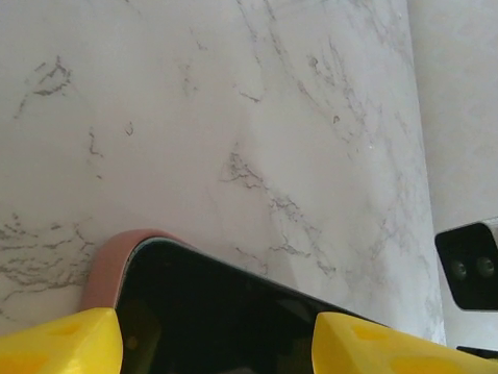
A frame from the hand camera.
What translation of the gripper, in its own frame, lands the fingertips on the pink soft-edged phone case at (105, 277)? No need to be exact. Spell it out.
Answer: three centimetres to the left, one centimetre up, one centimetre forward
